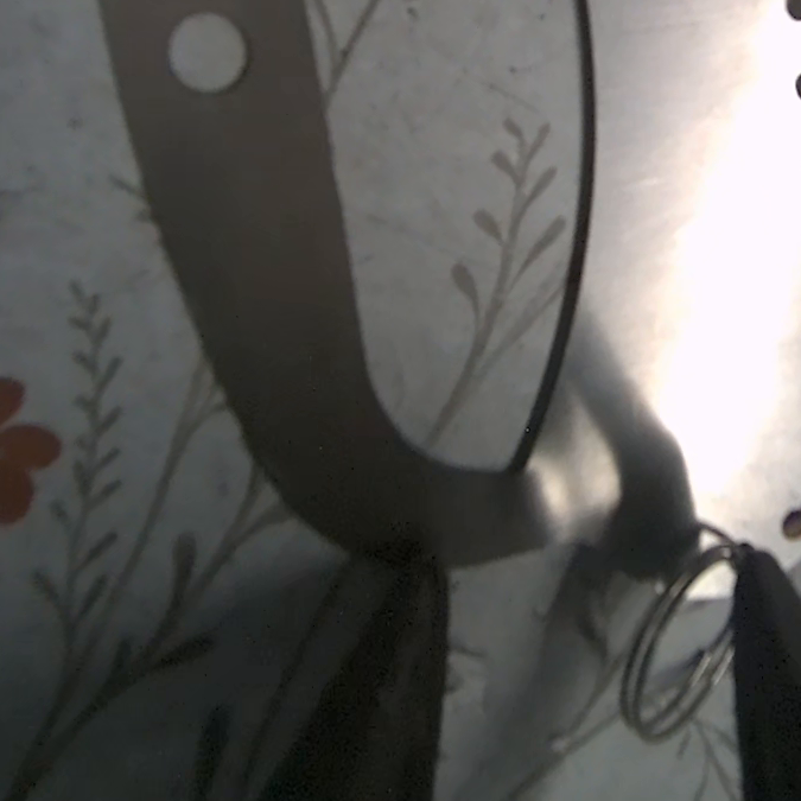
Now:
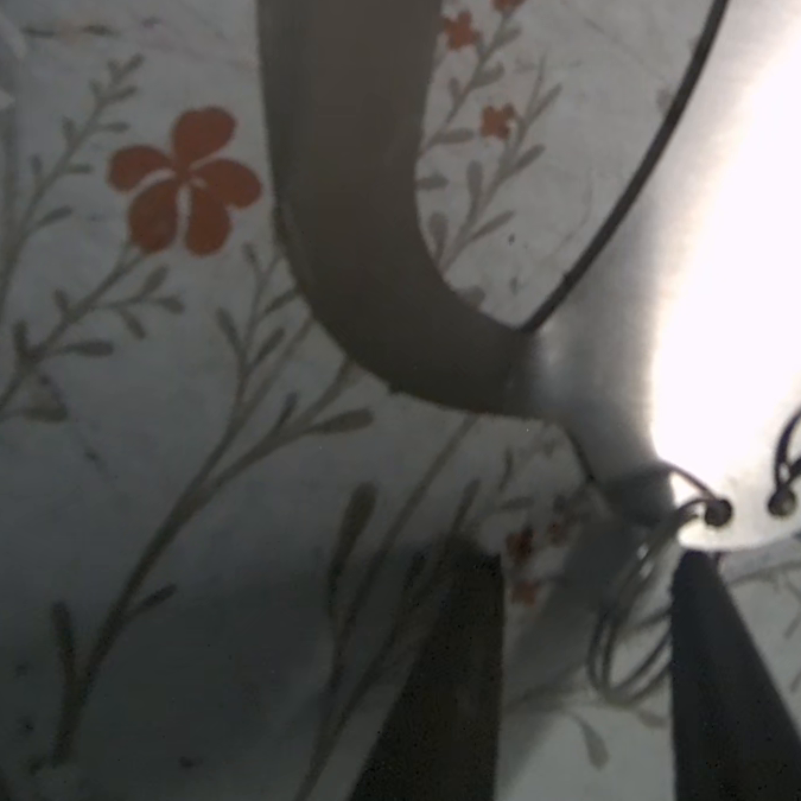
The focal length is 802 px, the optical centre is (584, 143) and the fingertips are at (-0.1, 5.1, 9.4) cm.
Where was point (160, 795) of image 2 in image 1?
out of view
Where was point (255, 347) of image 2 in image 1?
[78, 600]
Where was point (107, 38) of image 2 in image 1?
out of view
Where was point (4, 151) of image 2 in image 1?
out of view
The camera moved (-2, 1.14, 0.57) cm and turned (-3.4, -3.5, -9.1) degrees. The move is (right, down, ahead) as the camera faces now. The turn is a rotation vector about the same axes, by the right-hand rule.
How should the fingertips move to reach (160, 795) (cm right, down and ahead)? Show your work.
In image 1: out of view, so can't triangulate
Estimated depth ≈ 9.2 cm
Right of the camera ≈ -4.9 cm
Down from the camera ≈ 7.1 cm
From the fingertips = (right, down, depth) - fingertips = (-4.9, 7.1, 9.2) - (-0.1, 5.1, 9.4) = (-4.8, 2.0, -0.2) cm
If I closed now, would that point be between the fingertips? maybe
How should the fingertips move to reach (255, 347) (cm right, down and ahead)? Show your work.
In image 1: (78, 600)
Lens distortion: small
Without the rotation = (78, 600) rotated by (3.4, 3.5, 9.1) degrees = (99, 448)
Parallax in x = 99 - 255 = -156 px
Pixels from centre = 99 - 584 = -485 px
Depth = (focal length · move right - pixels from centre · move ahead) / parallax = (802 · (-2) - (-485) · 0.57) / (-156) = (-1604 - (-276.45)) / (-156) = -1327.55 / (-156) = 8.5 cm
Right of the camera ≈ -3.5 cm
Down from the camera ≈ 2.0 cm
From the fingertips = (right, down, depth) - fingertips = (-3.5, 2.0, 8.5) - (-0.1, 5.1, 9.4) = (-3.4, -3.1, -0.9) cm
If I closed now, would that point be between the fingertips? no
